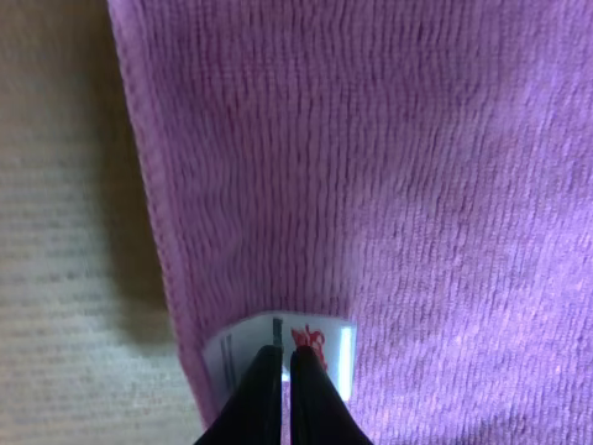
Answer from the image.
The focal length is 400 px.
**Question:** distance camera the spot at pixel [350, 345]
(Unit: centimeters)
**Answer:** Approximately 10.2 centimeters

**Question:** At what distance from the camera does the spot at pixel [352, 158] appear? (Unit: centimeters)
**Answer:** Approximately 8.5 centimeters

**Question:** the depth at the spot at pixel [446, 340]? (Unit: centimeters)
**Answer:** Approximately 10.5 centimeters

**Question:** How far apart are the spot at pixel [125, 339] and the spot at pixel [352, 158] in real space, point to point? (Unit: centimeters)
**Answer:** Approximately 6.8 centimeters

